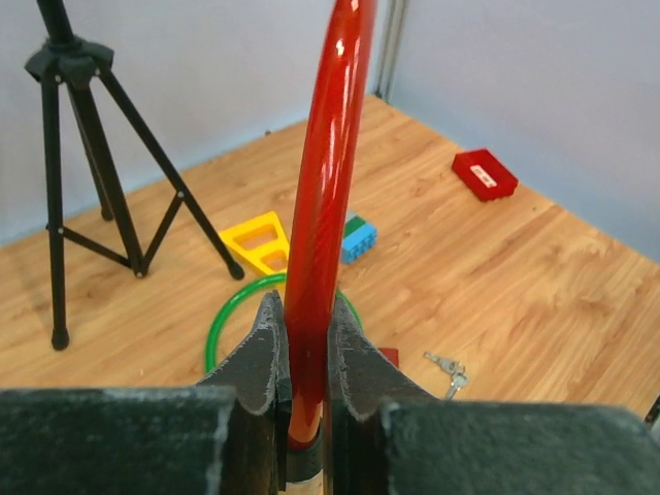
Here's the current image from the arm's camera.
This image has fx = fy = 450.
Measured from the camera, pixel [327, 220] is 10 centimetres away.
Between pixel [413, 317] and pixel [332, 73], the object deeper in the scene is pixel [413, 317].
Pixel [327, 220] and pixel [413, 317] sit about 50 centimetres from each other.
